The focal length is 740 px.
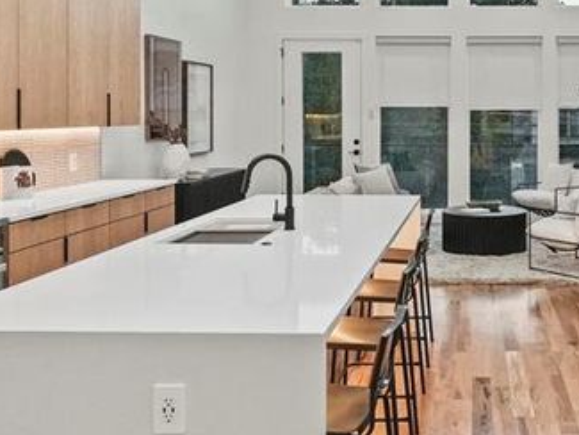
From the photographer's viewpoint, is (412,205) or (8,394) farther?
(412,205)

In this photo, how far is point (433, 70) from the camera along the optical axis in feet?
28.7

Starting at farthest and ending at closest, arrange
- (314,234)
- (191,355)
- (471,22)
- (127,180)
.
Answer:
(471,22)
(127,180)
(314,234)
(191,355)

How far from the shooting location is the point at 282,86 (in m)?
9.21

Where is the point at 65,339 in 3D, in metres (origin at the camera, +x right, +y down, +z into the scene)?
(-0.52, 0.28, 2.08)

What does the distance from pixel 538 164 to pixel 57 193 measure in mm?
5469

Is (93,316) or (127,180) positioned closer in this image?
(93,316)

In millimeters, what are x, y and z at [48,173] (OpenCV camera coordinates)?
(-1565, -339, 5659)

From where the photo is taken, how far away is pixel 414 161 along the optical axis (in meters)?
8.97

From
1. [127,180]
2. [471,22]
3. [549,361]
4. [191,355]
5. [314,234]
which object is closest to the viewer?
[191,355]

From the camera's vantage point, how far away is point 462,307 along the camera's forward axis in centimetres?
540

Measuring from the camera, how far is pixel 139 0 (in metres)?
6.16

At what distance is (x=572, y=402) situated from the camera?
11.7ft

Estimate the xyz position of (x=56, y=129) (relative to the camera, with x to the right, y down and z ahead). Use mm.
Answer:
(-1436, -604, 5287)

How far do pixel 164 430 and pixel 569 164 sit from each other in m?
6.95

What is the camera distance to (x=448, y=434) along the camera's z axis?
133 inches

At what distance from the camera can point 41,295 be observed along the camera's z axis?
2496 mm

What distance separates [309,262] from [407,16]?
6569 millimetres

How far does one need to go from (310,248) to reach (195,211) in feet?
11.2

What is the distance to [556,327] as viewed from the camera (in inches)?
188

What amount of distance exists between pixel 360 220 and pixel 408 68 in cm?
545

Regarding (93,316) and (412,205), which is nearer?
(93,316)

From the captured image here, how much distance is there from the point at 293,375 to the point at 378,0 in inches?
297
